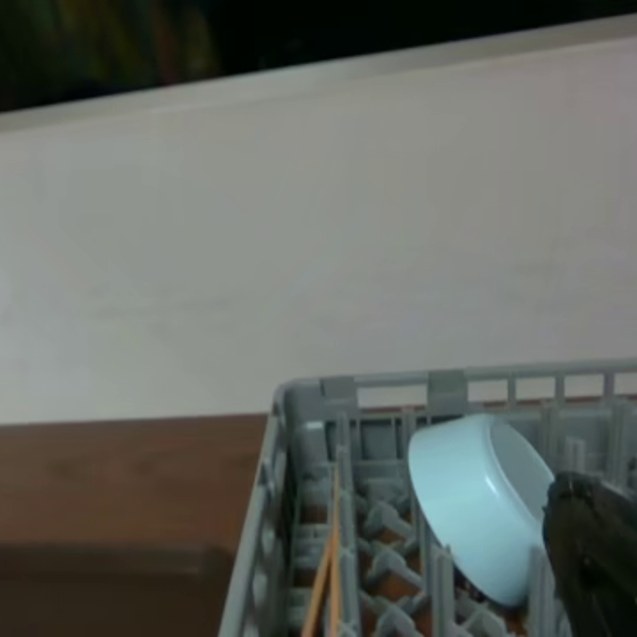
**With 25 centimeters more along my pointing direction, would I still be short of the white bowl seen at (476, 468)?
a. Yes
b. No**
b

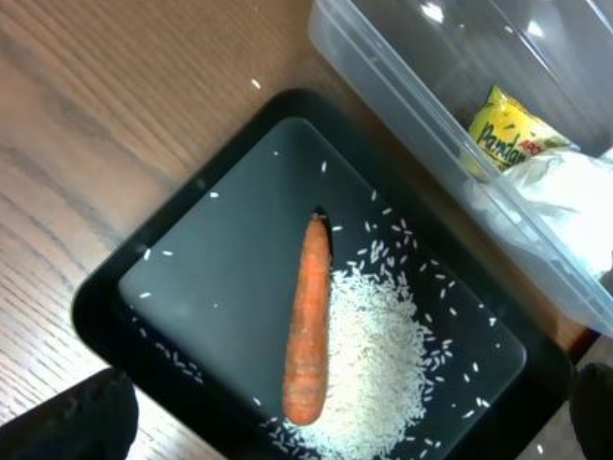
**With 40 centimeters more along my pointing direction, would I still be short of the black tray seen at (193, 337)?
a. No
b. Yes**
a

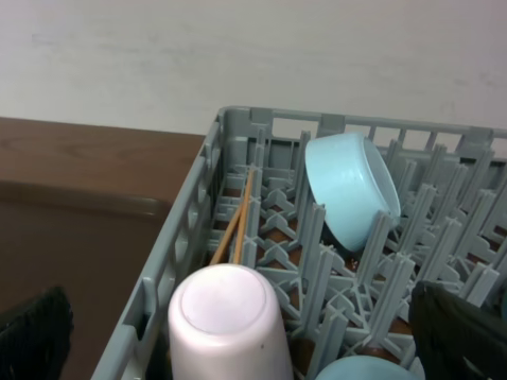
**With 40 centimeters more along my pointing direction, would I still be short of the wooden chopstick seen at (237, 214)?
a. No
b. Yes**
a

